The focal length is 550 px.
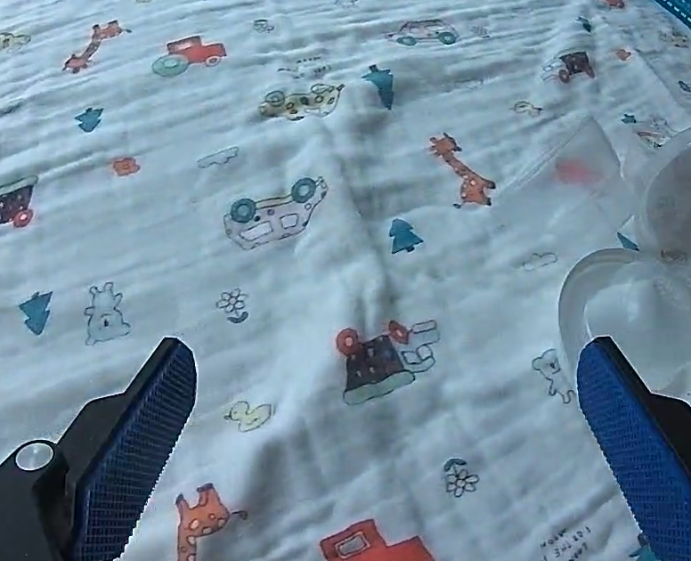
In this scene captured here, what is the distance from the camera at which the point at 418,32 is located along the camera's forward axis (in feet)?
1.109

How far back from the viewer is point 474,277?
0.248m

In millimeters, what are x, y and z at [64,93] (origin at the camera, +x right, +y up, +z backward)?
(-161, 99, -267)

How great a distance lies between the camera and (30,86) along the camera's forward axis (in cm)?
26.6

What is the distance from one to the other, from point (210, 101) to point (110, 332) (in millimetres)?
139

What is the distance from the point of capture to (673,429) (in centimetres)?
7.8

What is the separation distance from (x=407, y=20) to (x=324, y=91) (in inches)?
4.04

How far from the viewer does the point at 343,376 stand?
0.204 meters

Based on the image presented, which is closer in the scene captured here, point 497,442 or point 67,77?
point 497,442

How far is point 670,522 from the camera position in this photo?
69 mm

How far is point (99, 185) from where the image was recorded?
0.243m

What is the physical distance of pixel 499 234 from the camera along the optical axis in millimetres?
263

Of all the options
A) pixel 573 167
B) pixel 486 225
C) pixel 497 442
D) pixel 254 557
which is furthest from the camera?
pixel 573 167

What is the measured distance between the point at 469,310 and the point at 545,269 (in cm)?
4.9

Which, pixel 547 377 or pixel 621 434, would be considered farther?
pixel 547 377

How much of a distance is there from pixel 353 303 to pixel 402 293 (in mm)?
26

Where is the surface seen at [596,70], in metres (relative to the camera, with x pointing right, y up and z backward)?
(0.183, 0.149, -0.349)

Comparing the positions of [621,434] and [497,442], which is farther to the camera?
[497,442]

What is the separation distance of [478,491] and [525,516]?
0.022 meters

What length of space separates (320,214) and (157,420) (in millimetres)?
164

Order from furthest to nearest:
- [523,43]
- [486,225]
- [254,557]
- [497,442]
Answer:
[523,43] > [486,225] > [497,442] > [254,557]

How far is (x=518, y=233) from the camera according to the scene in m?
0.265

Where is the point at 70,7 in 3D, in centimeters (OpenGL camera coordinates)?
(-19.2, 17.7, -30.5)
